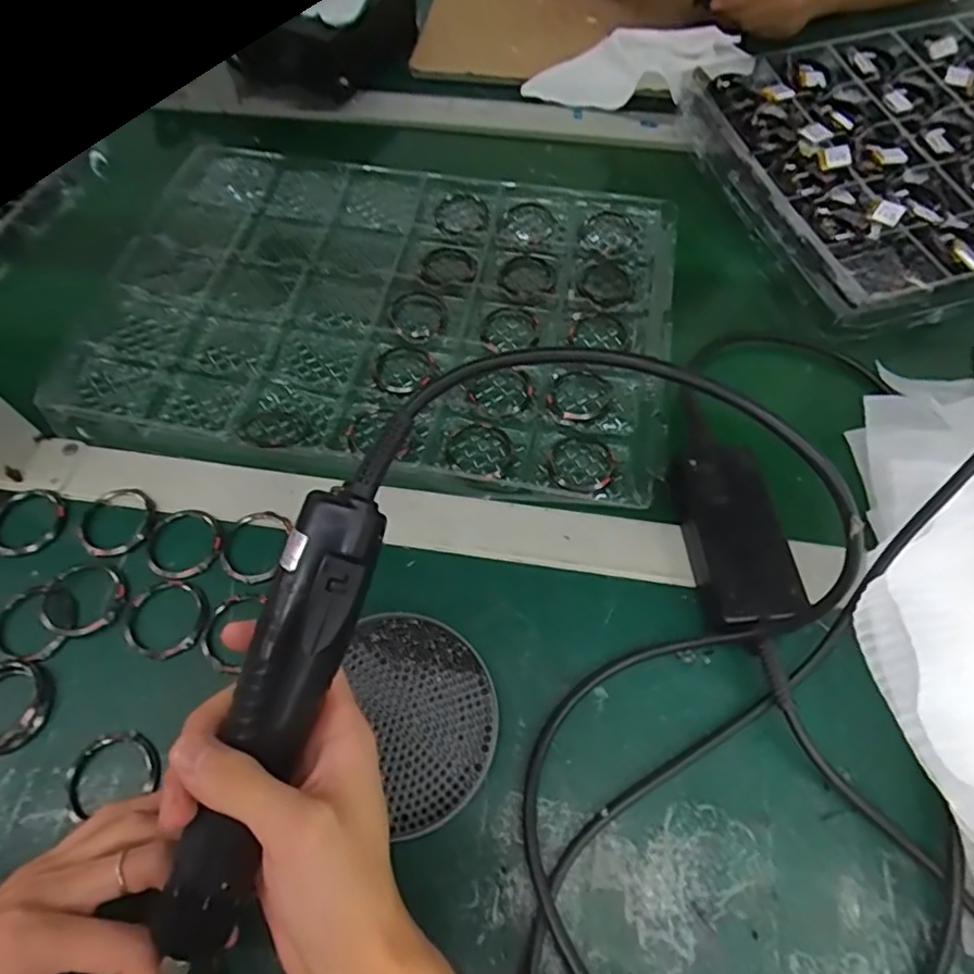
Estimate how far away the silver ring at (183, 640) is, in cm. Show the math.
Opposite edges: (124, 620), (207, 620)
Physical size parallel to the image plane ~ 5.0 cm
Size in pixels = 207 - 124 = 83 px
Focal length ~ 630 px
Depth = focal length * physical size / size in pixels = 630 * 5.0 / 83 = 38.0 cm
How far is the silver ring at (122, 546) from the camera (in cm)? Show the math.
Opposite edges: (79, 523), (154, 523)
Physical size parallel to the image plane ~ 5.0 cm
Size in pixels = 154 - 79 = 75 px
Depth = focal length * physical size / size in pixels = 630 * 5.0 / 75 = 42.0 cm
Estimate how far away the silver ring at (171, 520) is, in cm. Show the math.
Opposite edges: (146, 545), (221, 545)
Physical size parallel to the image plane ~ 4.8 cm
Size in pixels = 221 - 146 = 75 px
Depth = focal length * physical size / size in pixels = 630 * 4.8 / 75 = 40.3 cm
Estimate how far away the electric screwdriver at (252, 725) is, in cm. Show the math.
Opposite edges: (354, 494), (182, 960)
Physical size parallel to the image plane ~ 21.1 cm
Size in pixels = sqrt((354 - 182)**2 + (960 - 494)**2) = 497 px
Depth = focal length * physical size / size in pixels = 630 * 21.1 / 497 = 26.7 cm
